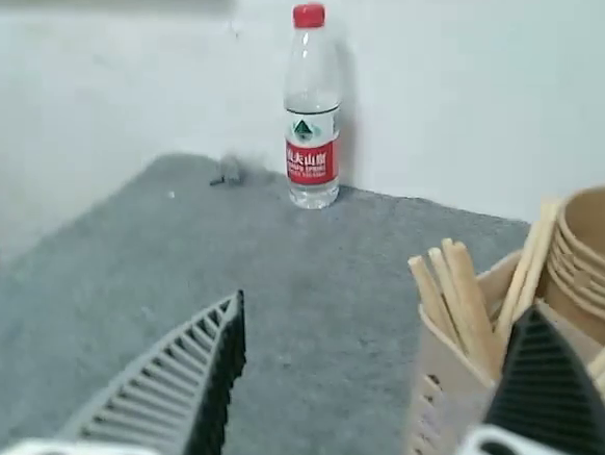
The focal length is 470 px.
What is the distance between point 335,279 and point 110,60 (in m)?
0.57

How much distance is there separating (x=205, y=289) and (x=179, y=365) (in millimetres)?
410

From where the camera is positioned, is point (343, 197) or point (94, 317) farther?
point (343, 197)

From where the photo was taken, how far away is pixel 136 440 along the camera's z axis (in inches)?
3.03

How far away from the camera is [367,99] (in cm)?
59.1

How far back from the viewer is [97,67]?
0.81 m

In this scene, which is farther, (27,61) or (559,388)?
(27,61)

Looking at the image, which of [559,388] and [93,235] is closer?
[559,388]

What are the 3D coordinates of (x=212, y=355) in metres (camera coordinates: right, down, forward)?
(-0.019, 0.027, 0.098)

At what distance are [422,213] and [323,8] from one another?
0.27 meters

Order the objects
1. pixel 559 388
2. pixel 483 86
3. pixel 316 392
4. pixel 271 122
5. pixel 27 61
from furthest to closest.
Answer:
pixel 27 61 > pixel 271 122 > pixel 483 86 > pixel 316 392 > pixel 559 388

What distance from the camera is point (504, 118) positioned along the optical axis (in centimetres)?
52.4

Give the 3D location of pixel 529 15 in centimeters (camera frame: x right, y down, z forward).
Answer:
(22.5, -21.0, 47.2)

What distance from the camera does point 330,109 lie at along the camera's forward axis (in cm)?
54.9

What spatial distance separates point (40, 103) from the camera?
930 mm

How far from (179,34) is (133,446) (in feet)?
2.34

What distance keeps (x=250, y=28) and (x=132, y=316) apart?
404 millimetres

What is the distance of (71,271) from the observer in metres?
0.53

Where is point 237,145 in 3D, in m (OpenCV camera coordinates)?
(-0.102, -0.129, 0.732)

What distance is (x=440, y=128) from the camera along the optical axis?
1.852ft

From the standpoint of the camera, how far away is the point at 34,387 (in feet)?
1.33

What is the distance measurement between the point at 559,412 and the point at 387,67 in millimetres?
532

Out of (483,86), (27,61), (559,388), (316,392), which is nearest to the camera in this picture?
(559,388)
